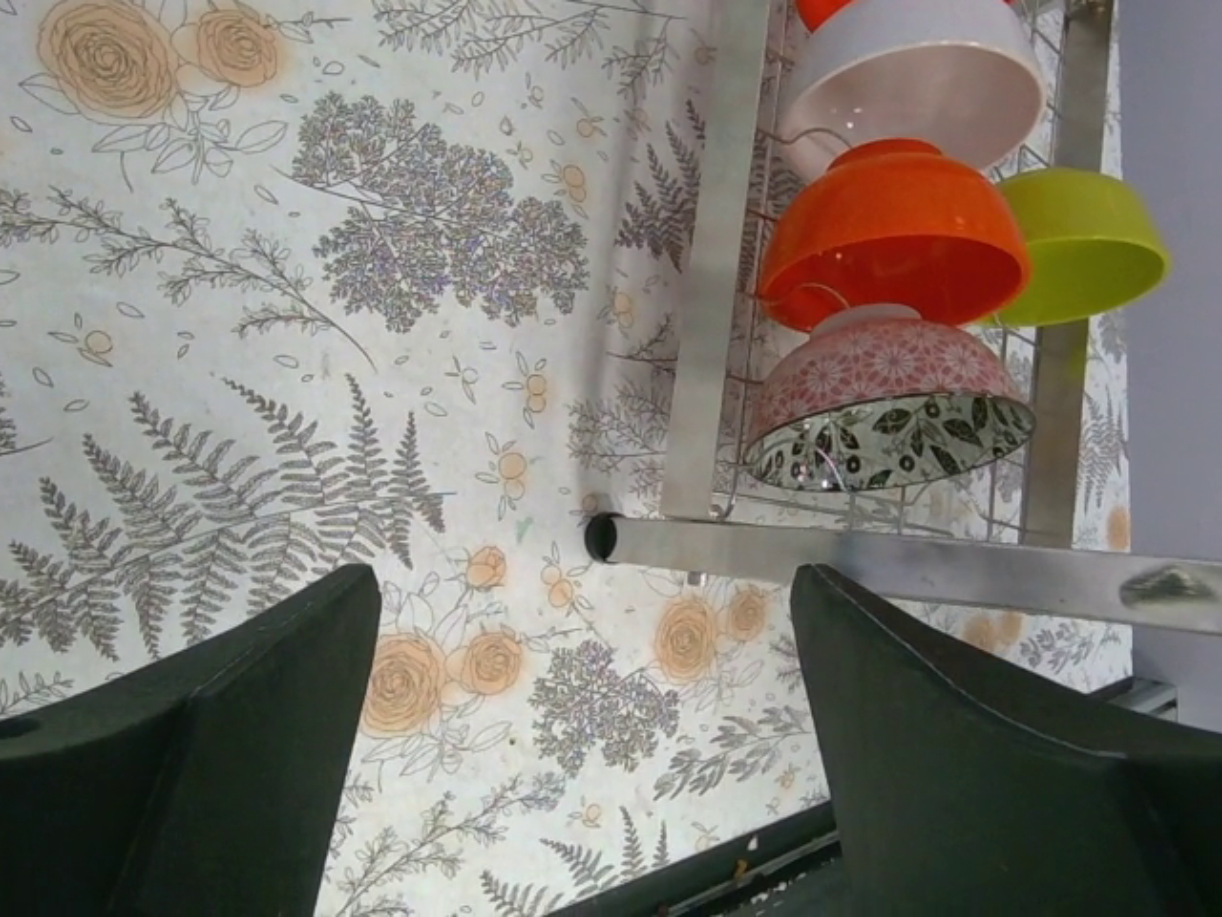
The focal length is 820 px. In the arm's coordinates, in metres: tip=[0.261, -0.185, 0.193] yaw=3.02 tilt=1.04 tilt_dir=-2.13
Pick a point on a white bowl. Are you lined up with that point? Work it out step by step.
White bowl: pixel (915, 67)
Where the gripper would land if lowered vertically: (301, 529)
Gap right in the image ≈ 0.202 m
Gap up in the image ≈ 0.182 m
Image right, in the arm's axes = (cos(yaw), sin(yaw)) = (cos(3.02), sin(3.02)) = (-0.993, 0.121)
Image up, in the arm's axes = (-sin(yaw), cos(yaw)) = (-0.121, -0.993)
Move = gap right · image right + gap up · image up = 0.202 · (-0.993, 0.121) + 0.182 · (-0.121, -0.993) = (-0.223, -0.156) m
New position = tip + move = (0.261, -0.185) + (-0.223, -0.156) = (0.038, -0.341) m
Length of the move = √((-0.223)² + (-0.156)²) = 0.272 m
Lined up (within 0.02 m)? 0.272 ≥ 0.02, so no
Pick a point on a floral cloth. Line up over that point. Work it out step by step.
Floral cloth: pixel (235, 256)
Where the gripper would land if lowered vertically: (301, 529)
Gap right in the image ≈ -0.024 m
Gap up in the image ≈ 0.096 m
Image right, in the arm's axes = (cos(yaw), sin(yaw)) = (cos(3.02), sin(3.02)) = (-0.993, 0.121)
Image up, in the arm's axes = (-sin(yaw), cos(yaw)) = (-0.121, -0.993)
Move = gap right · image right + gap up · image up = -0.024 · (-0.993, 0.121) + 0.096 · (-0.121, -0.993) = (0.012, -0.098) m
New position = tip + move = (0.261, -0.185) + (0.012, -0.098) = (0.273, -0.283) m
Length of the move = √(0.012² + (-0.098)²) = 0.099 m
Lined up before moving (within 0.02 m)? 0.099 ≥ 0.02, so no
